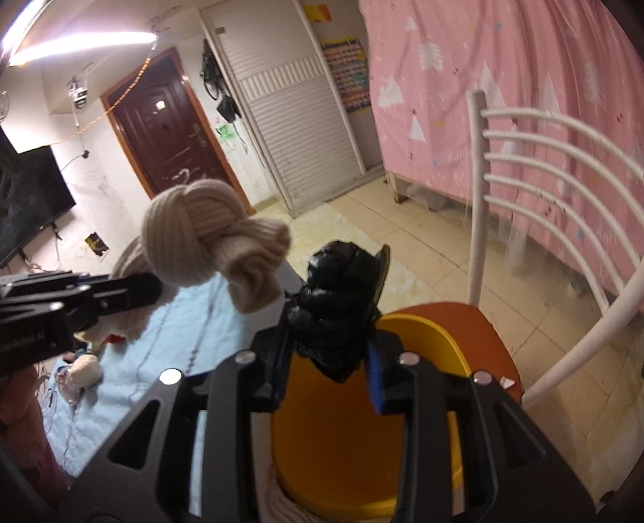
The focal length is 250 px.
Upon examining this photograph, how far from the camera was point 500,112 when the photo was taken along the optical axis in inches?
9.54

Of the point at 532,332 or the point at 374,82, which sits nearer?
the point at 532,332

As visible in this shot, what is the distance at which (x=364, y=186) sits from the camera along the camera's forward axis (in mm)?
2121

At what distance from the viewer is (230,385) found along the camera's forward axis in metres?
0.062

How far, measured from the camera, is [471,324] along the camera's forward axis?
0.441 meters

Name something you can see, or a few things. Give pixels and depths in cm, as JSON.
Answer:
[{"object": "white slatted chair", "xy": [535, 193], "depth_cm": 23.9}, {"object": "orange seat", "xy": [471, 326], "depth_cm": 43.8}, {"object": "crumpled black plastic bag", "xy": [342, 305], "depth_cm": 9.0}, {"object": "yellow bin", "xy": [345, 462], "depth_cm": 28.8}]

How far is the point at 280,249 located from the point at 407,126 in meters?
1.372

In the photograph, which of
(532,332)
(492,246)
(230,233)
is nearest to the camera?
(230,233)

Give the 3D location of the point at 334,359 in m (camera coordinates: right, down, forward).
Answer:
(0.003, 0.042, 0.093)

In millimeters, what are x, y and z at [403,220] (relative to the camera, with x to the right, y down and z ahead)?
(501, -211, 1542)

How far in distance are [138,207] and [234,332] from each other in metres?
2.655

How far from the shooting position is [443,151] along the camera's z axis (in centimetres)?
106.5

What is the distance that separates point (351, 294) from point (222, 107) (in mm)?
1947

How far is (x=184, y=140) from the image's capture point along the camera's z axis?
196.9cm

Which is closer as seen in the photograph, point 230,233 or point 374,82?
point 230,233

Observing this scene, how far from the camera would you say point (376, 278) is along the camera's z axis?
9.3 cm

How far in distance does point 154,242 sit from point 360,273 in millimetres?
94

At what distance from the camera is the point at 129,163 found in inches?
69.52
